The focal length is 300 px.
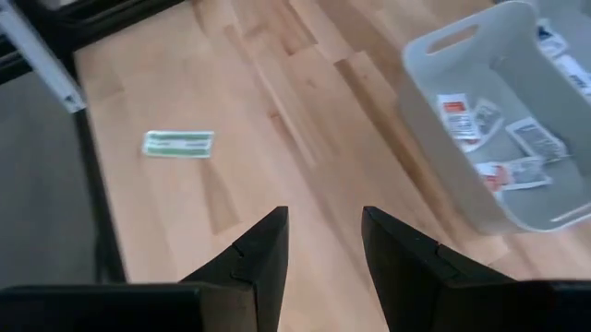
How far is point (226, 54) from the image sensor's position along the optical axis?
1.329ft

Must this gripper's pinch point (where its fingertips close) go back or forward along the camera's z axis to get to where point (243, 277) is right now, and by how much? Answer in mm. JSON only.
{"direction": "back", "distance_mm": 50}

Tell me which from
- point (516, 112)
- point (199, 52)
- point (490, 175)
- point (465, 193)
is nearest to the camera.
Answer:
point (465, 193)

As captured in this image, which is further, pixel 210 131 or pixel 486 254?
pixel 210 131

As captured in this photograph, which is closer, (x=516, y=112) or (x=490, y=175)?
(x=490, y=175)

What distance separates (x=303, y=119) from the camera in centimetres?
35.7

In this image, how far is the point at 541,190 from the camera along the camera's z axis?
0.292 m

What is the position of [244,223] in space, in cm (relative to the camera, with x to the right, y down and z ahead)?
(-6.1, 6.2, 32.1)

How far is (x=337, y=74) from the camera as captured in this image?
0.374 meters

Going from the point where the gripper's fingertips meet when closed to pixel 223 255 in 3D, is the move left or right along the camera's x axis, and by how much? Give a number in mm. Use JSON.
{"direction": "left", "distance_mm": 29}

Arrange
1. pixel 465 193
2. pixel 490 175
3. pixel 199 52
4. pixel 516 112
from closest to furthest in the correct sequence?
pixel 465 193, pixel 490 175, pixel 516 112, pixel 199 52

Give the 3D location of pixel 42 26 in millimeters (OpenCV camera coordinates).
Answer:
(-347, -188, 397)

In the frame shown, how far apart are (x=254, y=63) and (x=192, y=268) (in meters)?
0.263

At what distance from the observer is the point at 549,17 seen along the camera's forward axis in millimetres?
356

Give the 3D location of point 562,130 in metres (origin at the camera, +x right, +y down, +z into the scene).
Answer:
(0.263, -0.036, 0.298)

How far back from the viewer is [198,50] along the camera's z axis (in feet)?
1.356

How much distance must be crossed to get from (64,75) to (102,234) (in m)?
0.224

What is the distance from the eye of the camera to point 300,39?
40.0cm

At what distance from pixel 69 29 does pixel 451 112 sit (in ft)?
1.703

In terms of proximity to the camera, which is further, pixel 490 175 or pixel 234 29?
pixel 234 29

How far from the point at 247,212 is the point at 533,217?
284 millimetres

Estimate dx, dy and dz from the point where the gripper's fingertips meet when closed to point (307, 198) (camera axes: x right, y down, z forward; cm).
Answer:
(-0.3, 1.6, 21.4)

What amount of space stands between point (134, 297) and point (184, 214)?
0.320 metres

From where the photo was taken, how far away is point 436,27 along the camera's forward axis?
381mm

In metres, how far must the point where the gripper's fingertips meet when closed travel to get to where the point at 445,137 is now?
0.192

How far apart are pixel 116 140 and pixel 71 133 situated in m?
0.071

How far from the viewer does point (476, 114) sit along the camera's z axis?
32.4 cm
